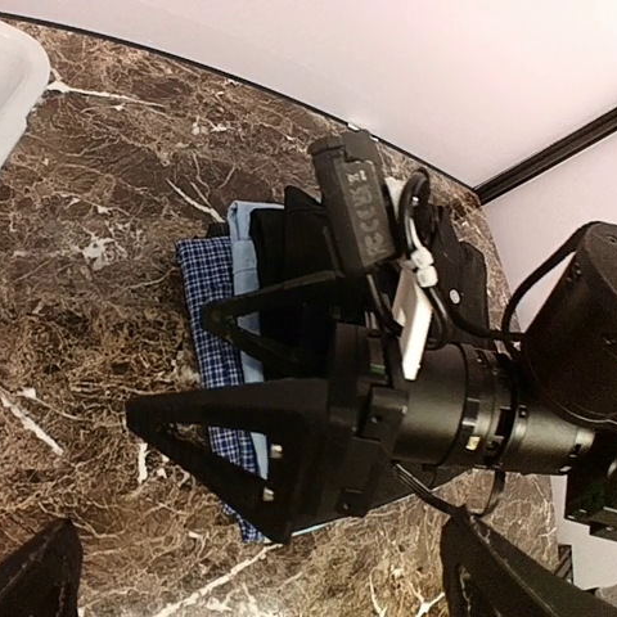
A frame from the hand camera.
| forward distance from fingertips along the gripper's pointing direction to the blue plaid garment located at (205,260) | 9.4 in |
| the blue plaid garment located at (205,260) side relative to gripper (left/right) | left |
